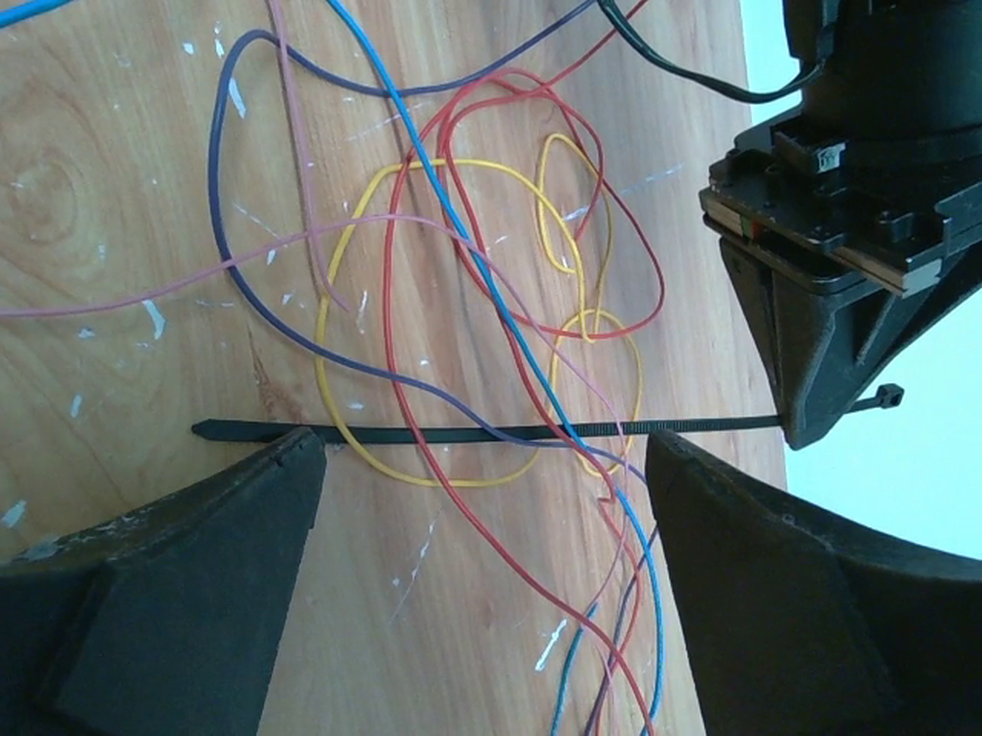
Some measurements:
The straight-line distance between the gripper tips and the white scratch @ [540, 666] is 0.134 metres.
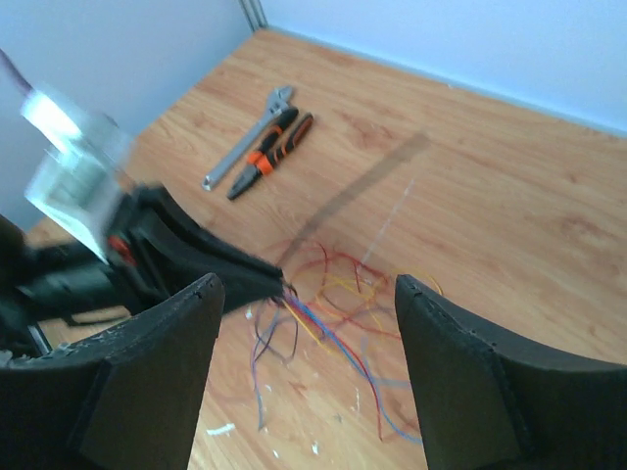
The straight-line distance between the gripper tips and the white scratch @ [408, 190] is 0.416 metres.
